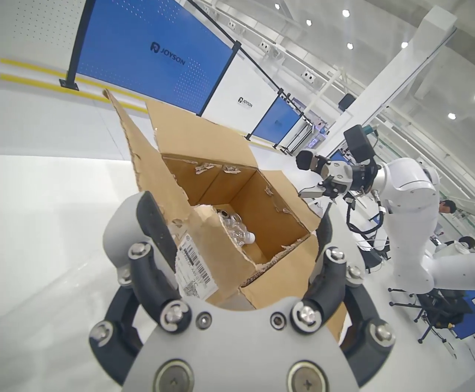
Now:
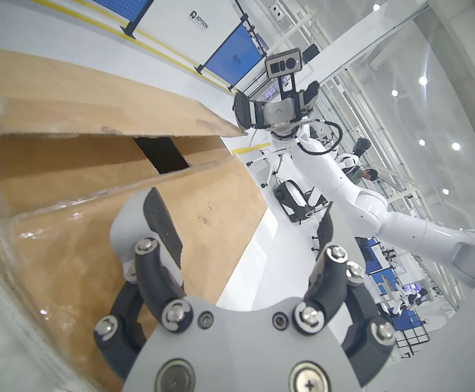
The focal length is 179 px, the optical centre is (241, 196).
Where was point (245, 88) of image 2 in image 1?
[288, 143]
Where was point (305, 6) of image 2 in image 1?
[333, 65]
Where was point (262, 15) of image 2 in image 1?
[295, 82]
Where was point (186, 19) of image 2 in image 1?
[236, 104]
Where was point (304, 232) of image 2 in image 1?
[377, 283]
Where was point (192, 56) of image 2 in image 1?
[242, 128]
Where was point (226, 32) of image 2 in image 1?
[267, 105]
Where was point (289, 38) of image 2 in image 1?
[323, 93]
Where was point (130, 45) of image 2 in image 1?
hidden
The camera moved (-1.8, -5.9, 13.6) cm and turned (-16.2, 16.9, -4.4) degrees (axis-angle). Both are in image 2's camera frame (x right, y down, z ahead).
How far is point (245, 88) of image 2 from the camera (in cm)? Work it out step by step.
Match in image 1: (288, 143)
Lens distortion: small
Without the rotation = (288, 143) rotated by (16.2, -16.9, 4.4) degrees = (243, 87)
Disparity in x = 243 − 245 = -2 px, too small to triangulate
Depth by eye ≈ 461.5 cm
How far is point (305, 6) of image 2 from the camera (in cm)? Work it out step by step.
Match in image 1: (333, 65)
Lens distortion: too large to triangulate
Depth by eye ≈ 575.7 cm
